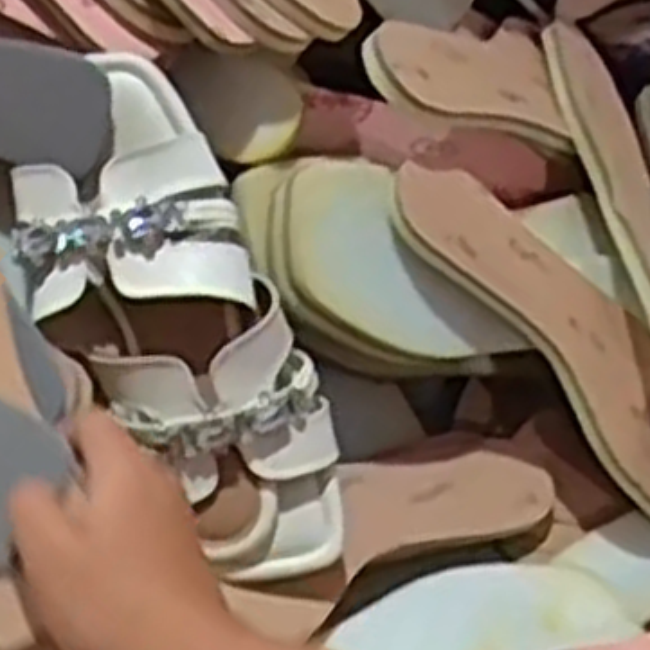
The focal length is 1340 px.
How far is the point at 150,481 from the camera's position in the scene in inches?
18.92

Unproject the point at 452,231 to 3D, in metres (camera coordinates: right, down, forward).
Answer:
(0.059, -0.044, 0.627)

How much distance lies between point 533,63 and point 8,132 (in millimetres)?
289

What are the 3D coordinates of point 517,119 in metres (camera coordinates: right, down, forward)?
(0.097, -0.104, 0.682)

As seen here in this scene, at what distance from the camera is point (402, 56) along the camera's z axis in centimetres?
61.5

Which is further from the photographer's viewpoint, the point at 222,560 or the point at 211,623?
the point at 222,560

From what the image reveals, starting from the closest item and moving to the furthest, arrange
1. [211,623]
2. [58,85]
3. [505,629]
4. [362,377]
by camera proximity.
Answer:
1. [211,623]
2. [58,85]
3. [505,629]
4. [362,377]

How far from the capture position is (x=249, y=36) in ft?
1.948

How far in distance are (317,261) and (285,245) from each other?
1.7 cm

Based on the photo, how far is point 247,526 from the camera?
60.8cm

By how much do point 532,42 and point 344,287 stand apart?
0.681ft

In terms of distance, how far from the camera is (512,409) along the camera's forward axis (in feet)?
2.418

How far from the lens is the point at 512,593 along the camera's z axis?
0.647 meters

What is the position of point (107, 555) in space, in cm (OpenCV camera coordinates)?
(-7.4, 7.8, 45.6)

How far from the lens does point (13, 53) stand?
0.584m

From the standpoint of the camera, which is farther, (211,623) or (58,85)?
(58,85)

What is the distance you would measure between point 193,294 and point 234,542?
0.115m

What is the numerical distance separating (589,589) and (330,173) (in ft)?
0.757

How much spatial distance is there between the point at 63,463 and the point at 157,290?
0.111 m

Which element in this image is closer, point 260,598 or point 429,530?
point 260,598

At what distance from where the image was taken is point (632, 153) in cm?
75.4

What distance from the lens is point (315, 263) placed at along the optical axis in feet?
2.071

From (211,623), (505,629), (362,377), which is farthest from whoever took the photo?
(362,377)
